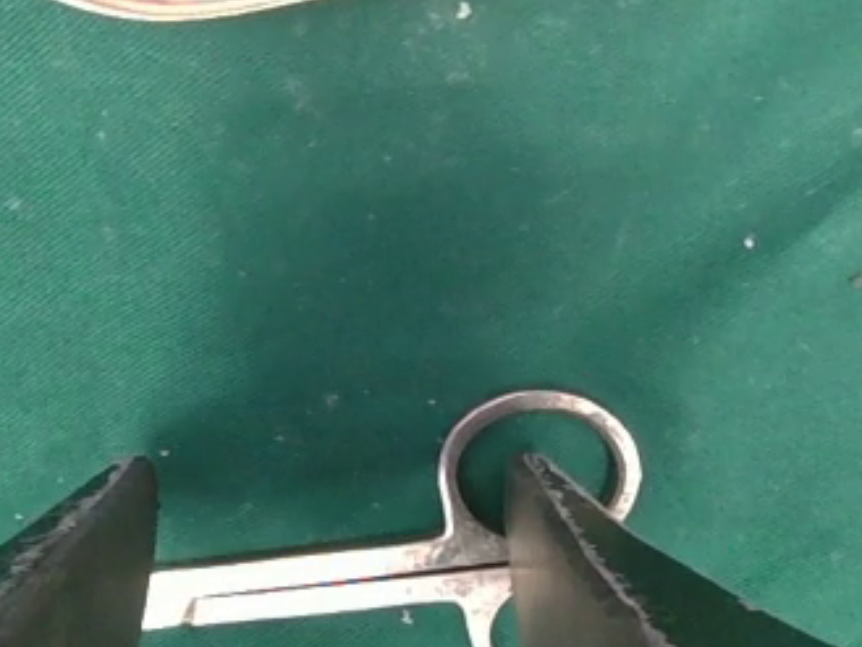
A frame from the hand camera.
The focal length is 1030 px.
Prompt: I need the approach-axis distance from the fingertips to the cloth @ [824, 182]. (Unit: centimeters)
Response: approximately 1.6 centimeters

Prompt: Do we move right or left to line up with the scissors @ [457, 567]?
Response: right

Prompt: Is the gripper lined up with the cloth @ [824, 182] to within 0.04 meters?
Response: no

